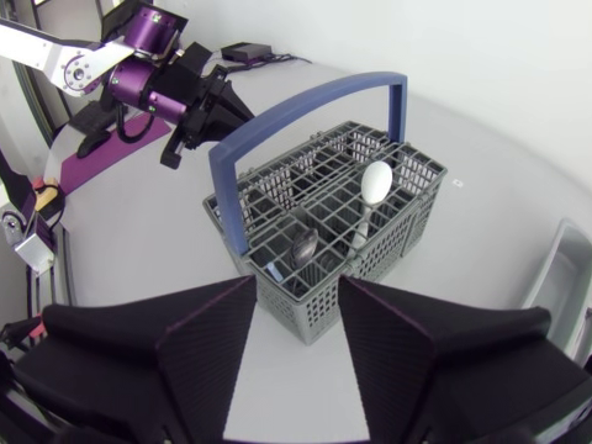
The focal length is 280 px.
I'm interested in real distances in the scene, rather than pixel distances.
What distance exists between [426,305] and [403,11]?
75.7 cm

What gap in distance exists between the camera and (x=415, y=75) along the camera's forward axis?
2.073ft

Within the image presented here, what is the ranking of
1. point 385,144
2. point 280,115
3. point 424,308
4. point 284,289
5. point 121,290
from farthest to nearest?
point 121,290, point 385,144, point 284,289, point 280,115, point 424,308

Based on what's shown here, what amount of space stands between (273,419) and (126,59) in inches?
16.14

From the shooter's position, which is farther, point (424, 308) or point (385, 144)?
point (385, 144)

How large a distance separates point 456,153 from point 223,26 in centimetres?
136.7

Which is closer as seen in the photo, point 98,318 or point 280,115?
point 98,318

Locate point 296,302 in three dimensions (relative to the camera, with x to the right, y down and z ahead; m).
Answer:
(0.000, 0.057, 0.192)

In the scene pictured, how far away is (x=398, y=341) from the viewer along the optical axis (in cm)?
7.1

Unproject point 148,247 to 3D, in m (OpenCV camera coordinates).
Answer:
(-0.227, 0.041, 0.391)

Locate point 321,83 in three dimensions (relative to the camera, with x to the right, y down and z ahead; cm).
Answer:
(7.3, -40.5, 74.8)

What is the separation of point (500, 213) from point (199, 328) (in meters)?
0.463

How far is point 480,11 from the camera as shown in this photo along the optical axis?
0.380 meters

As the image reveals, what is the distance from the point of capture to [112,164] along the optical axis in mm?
571

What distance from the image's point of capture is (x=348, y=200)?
0.257m

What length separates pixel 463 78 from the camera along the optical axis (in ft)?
1.723

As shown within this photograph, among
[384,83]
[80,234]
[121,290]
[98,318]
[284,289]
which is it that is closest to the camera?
[98,318]

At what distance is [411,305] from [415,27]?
2.420ft

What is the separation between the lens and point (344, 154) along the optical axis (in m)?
0.296

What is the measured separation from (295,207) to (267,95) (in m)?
0.580

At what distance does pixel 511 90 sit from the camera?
17.28 inches

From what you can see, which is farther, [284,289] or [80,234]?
[80,234]

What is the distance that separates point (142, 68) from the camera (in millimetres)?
243
